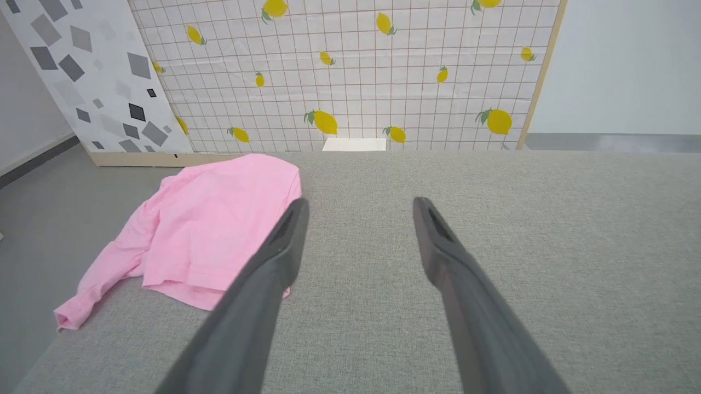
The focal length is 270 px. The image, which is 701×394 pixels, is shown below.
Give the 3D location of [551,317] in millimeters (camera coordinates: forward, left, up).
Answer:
(212, -164, -106)

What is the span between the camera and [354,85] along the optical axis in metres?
0.90

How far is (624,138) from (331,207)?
53.65 inches

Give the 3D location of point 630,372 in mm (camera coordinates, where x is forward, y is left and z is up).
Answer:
(175, -200, -132)

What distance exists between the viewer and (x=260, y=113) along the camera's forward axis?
0.99 m

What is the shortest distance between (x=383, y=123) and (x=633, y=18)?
0.88 m

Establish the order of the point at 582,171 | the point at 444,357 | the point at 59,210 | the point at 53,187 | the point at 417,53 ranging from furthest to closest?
the point at 53,187
the point at 59,210
the point at 417,53
the point at 582,171
the point at 444,357

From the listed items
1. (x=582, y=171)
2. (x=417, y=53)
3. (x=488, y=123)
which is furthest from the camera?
(x=488, y=123)

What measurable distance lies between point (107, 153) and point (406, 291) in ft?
5.06

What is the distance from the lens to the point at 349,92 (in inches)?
35.84

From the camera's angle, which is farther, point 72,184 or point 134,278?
point 72,184

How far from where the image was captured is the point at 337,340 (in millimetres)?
214

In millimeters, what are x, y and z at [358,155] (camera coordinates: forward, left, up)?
(470, -16, 55)

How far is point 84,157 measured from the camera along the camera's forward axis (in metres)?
1.39

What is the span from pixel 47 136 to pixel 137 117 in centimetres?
82.2

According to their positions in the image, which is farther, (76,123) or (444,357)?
(76,123)

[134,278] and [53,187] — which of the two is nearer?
[134,278]

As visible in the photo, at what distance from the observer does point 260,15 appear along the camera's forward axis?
80.1 cm

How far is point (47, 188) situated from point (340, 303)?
167.9 cm

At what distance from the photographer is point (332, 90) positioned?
2.994ft

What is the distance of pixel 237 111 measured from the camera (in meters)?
1.00

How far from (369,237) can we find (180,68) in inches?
39.18

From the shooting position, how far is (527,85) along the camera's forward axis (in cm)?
82.2
